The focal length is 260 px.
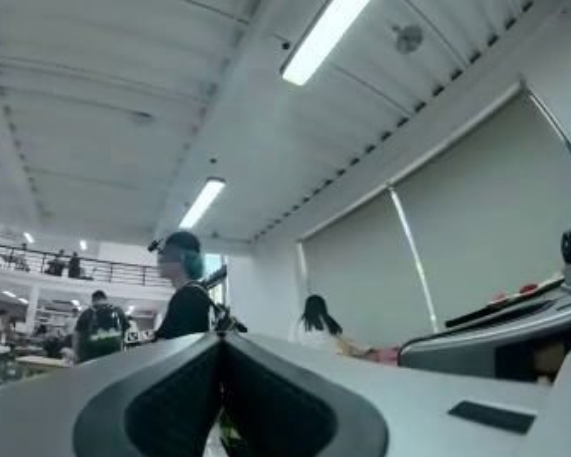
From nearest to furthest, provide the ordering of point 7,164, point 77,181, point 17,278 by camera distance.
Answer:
point 7,164 < point 77,181 < point 17,278

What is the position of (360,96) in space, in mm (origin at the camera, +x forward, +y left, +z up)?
(2221, -725, 1176)

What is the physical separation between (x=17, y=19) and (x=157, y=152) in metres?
1.727

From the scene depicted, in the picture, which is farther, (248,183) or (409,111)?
(248,183)

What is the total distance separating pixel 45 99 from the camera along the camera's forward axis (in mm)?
1386

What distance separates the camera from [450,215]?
102.47 inches

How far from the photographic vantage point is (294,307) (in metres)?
4.002

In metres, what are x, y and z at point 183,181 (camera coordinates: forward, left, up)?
(2.798, 1.176, 0.546)

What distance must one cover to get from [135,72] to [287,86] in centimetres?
121.9

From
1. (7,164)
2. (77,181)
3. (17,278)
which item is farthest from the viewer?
(17,278)

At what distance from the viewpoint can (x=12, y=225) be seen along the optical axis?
2.459 m

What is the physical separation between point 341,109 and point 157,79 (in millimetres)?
1662

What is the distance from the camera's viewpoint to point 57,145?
1.855 metres

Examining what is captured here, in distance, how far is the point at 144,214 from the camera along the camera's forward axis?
134.12 inches

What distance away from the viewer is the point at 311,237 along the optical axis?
13.382ft

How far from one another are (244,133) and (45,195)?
2.872 meters

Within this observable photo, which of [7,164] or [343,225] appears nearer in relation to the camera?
[7,164]

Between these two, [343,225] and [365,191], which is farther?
[343,225]

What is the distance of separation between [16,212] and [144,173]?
2368mm

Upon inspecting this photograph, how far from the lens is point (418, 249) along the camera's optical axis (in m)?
2.869

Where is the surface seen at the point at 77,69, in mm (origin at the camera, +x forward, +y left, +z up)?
(1288, 1478, 1197)

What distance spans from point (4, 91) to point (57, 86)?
0.536 meters

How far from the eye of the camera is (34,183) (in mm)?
2232
